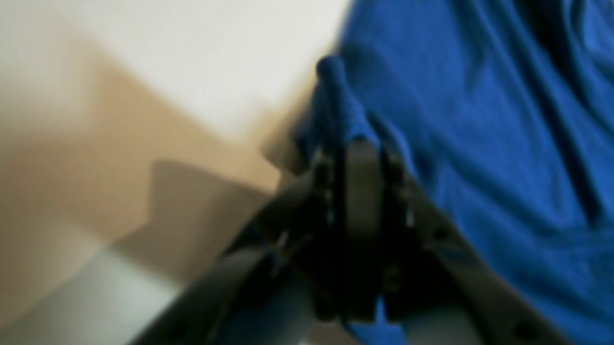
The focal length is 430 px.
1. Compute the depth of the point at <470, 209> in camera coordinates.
19.4 centimeters
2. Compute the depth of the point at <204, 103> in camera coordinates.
18.2 centimeters
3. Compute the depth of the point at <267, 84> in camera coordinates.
19.3 centimeters
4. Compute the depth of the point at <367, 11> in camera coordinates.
21.3 centimeters
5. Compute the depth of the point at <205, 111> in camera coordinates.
18.2 centimeters
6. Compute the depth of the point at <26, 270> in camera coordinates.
15.2 centimeters
